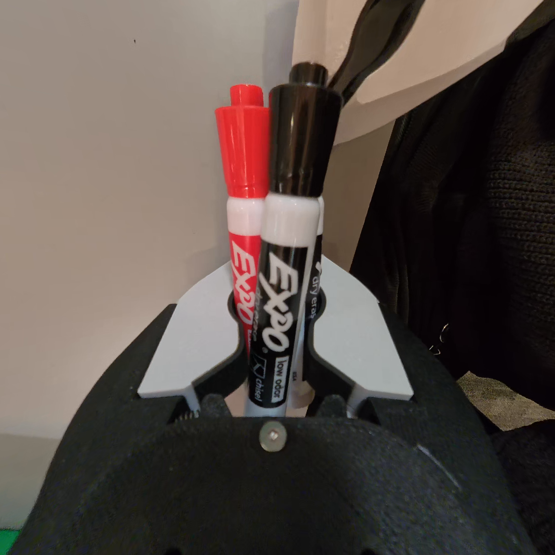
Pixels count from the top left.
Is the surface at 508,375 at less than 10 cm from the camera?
no
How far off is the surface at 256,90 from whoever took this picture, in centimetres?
6.3 cm from the camera.
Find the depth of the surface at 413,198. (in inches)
Close to 8.9 in.
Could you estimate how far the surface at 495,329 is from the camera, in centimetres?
The surface at 495,329 sits about 20.3 cm away.
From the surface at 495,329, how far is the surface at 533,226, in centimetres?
9.8 cm or so.
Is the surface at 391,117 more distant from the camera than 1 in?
yes
